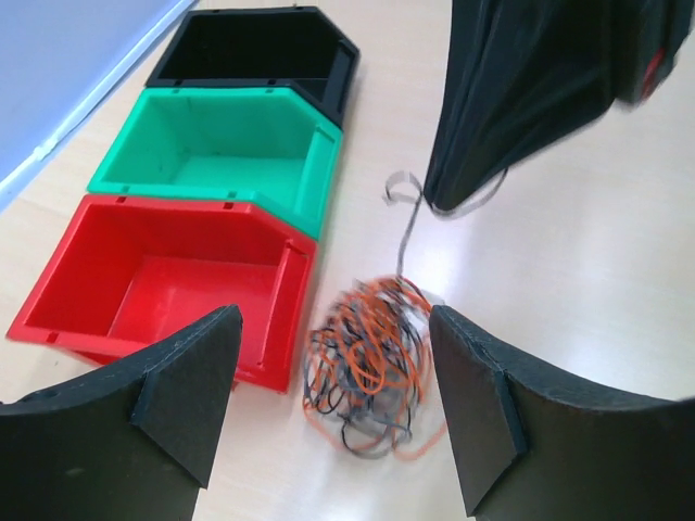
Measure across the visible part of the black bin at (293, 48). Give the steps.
True size ≈ 18.1 cm
Edge pixels: (175, 35), (354, 72)
Size in pixels = sqrt((354 - 175)^2 + (72 - 35)^2) = 183 px
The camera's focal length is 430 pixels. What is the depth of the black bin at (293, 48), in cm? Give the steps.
Depth = focal length * true size / size in pixels = 430 * 18.1 / 183 = 42.5 cm
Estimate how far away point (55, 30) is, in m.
0.470
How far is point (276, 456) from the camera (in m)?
0.293
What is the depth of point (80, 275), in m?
0.317
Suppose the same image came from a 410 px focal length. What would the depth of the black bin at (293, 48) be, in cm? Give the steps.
Depth = focal length * true size / size in pixels = 410 * 18.1 / 183 = 40.6 cm
